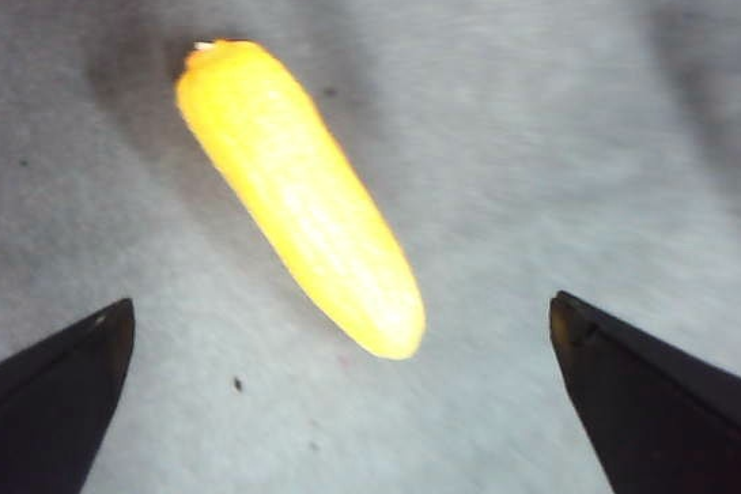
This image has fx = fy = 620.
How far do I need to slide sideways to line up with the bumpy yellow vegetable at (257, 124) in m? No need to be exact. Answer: Left by 0.03 m.
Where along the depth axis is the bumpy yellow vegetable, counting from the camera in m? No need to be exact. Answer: 0.21 m.
